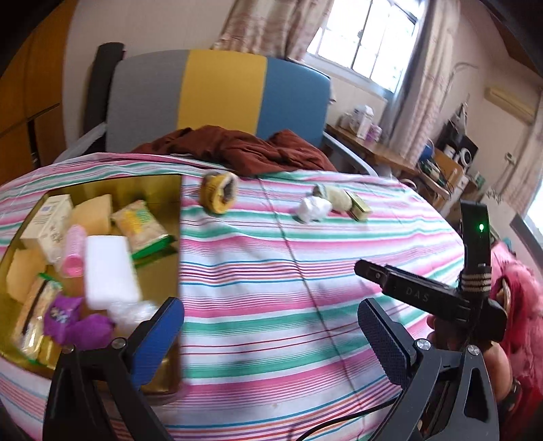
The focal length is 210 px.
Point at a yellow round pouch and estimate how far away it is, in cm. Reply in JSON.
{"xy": [217, 191], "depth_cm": 28.5}
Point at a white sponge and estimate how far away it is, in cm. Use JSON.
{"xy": [110, 267], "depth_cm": 16.6}
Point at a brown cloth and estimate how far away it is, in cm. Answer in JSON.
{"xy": [237, 149], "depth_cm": 40.8}
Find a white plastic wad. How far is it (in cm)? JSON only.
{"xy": [312, 209], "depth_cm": 34.0}
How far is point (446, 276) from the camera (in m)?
0.346
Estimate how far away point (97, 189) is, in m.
0.238
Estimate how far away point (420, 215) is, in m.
0.557
